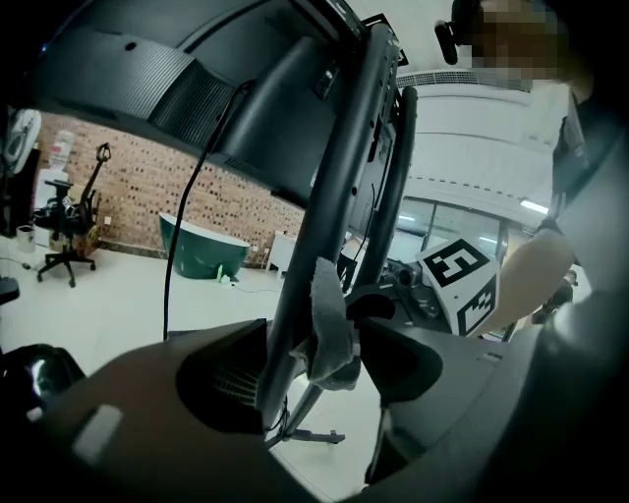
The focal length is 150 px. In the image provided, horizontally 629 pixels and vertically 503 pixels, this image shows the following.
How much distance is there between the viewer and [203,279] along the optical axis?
1.64 meters

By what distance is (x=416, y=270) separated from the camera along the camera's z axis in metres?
0.14

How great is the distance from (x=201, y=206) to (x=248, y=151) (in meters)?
2.35

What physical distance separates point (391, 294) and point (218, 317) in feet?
4.84

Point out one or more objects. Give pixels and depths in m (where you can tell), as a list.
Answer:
- red brick wall (129, 188)
- soft grey terry cloth (331, 325)
- television (198, 89)
- dark green tub (201, 251): 1.503 m
- TV stand (334, 197): 0.142 m

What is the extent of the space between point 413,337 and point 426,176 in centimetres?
389.2

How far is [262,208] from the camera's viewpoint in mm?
2561

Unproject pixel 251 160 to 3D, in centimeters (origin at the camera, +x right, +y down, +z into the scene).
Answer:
(-7.8, -11.0, 16.2)

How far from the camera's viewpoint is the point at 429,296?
11.6cm

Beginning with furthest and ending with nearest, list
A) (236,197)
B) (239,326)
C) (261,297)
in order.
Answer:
(236,197), (261,297), (239,326)

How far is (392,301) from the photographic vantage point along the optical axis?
0.14m

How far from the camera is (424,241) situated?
9.729 ft

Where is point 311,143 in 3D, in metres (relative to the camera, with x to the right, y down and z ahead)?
(-0.004, -0.169, 0.211)

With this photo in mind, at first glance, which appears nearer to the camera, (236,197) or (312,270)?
(312,270)

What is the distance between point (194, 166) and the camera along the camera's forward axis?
61.98 inches

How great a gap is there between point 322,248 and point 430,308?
0.12 metres

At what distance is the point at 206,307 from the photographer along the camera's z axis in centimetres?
119.9

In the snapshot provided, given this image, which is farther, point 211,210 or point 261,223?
point 261,223
